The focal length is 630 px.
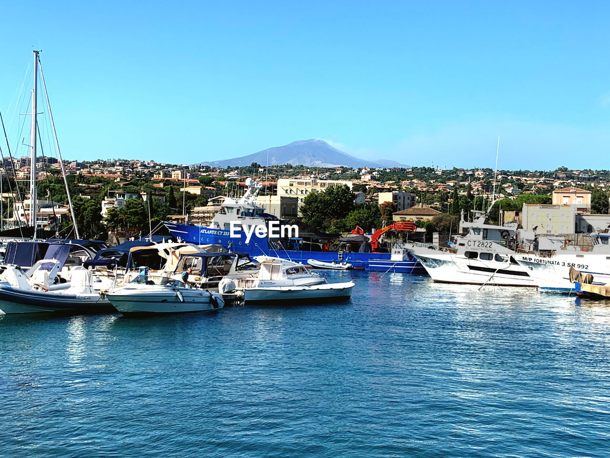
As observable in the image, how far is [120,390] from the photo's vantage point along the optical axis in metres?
16.2

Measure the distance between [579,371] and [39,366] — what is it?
16.4 metres

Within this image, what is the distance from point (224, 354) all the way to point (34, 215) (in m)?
29.3

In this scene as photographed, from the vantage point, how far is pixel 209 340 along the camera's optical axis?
22922 millimetres

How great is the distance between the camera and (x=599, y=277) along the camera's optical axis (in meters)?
39.7

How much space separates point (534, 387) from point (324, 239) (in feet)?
182

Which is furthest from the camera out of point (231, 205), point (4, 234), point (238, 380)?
point (231, 205)

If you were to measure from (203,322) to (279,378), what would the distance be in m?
9.40

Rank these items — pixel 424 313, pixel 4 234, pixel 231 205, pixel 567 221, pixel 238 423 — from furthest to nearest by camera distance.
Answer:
pixel 567 221 → pixel 231 205 → pixel 4 234 → pixel 424 313 → pixel 238 423

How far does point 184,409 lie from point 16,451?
3851 mm

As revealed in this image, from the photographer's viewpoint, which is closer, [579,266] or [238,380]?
[238,380]

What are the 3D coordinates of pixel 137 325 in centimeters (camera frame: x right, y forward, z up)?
(-677, 2533, -388)

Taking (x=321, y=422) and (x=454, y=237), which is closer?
(x=321, y=422)

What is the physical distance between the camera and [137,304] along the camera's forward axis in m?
26.7

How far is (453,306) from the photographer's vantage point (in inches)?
1334

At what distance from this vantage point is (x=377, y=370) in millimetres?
19062

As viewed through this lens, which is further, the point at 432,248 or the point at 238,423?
the point at 432,248

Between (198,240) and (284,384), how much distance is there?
133 feet

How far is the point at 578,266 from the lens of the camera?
133 feet

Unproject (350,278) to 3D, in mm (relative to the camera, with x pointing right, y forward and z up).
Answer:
(3696, 50375, -3964)

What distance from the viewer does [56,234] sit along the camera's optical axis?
47906mm

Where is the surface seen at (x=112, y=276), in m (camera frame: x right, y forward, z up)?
(-10.39, 33.78, -2.58)

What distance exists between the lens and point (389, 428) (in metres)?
13.9
